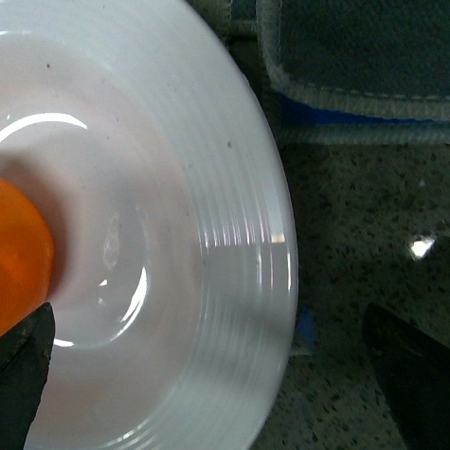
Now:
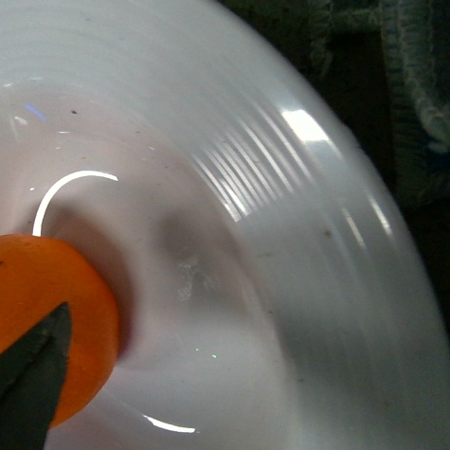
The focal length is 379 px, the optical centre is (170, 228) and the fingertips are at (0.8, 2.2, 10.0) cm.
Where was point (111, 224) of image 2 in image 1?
[58, 174]
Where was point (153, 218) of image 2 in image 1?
[98, 167]
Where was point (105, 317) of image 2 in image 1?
[44, 246]
